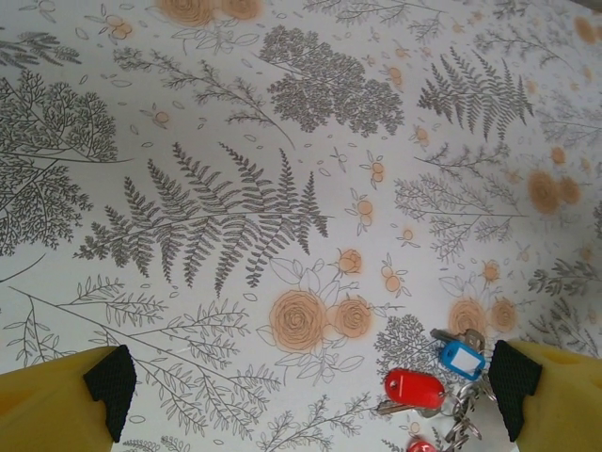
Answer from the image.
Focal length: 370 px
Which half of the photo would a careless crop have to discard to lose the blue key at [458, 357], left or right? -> Right
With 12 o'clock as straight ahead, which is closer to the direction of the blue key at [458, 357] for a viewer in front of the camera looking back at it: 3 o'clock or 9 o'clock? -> 9 o'clock
